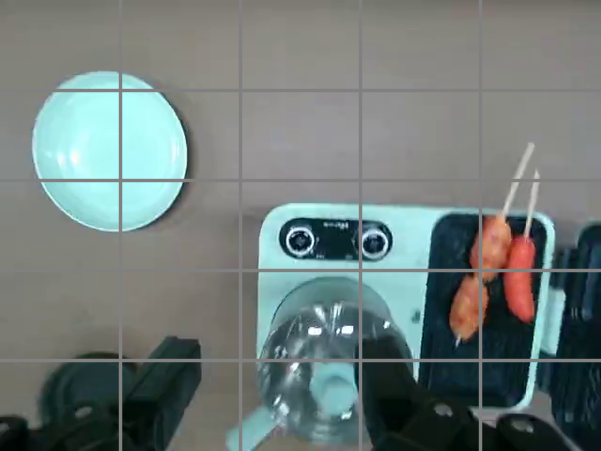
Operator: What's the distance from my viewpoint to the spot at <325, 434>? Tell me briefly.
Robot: Depth: 351 millimeters.
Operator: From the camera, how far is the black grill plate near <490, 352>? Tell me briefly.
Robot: Approximately 451 millimeters.
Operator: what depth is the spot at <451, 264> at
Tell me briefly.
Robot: Roughly 436 millimeters.
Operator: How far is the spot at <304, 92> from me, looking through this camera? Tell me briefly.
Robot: Roughly 458 millimeters from the viewpoint.
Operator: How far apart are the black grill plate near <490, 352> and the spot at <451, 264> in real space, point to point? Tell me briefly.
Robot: Around 126 millimeters, point to point.
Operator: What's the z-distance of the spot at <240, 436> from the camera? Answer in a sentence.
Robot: I'd estimate 406 millimeters.
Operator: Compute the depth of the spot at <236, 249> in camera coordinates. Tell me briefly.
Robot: Maybe 489 millimeters.
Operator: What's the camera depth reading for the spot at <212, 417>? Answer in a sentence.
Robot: It's about 525 millimeters away.
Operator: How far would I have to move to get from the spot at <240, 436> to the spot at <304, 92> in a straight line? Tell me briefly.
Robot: Roughly 415 millimeters in a straight line.
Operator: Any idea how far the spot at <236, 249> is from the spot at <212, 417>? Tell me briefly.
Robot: approx 254 millimeters
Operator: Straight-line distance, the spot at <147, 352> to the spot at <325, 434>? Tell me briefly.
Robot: Around 292 millimeters, point to point.
